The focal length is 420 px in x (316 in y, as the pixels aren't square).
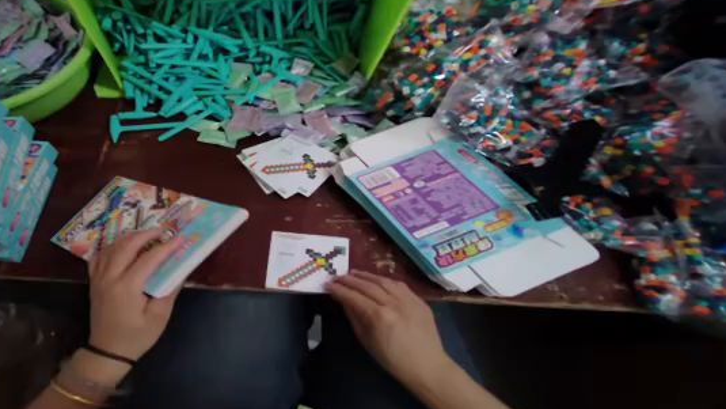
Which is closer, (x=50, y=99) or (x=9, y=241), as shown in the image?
(x=9, y=241)

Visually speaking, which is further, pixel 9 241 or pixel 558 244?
pixel 558 244

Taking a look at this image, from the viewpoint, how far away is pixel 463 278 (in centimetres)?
51.4

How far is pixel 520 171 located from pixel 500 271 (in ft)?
0.532

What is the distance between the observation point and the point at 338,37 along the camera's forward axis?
2.250 feet

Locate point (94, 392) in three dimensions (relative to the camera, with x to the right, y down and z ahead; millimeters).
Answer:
(-214, 208, 306)

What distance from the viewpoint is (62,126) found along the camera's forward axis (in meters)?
0.536

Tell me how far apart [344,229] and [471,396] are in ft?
0.787

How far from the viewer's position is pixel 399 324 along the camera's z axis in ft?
1.403

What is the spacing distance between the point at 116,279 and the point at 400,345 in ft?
0.880

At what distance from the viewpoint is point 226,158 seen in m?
0.560

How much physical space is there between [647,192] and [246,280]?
0.515 meters

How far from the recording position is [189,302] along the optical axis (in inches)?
17.81

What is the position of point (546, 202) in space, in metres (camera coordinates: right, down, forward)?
(0.192, -0.005, 0.573)

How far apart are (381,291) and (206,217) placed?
198mm

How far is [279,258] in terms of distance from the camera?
0.505 meters

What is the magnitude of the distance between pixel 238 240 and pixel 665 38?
66.6 centimetres

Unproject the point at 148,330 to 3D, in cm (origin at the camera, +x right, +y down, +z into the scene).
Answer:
(-17.5, 14.3, 32.5)

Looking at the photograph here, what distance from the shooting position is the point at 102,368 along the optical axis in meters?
0.315

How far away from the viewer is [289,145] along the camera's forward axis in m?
0.579
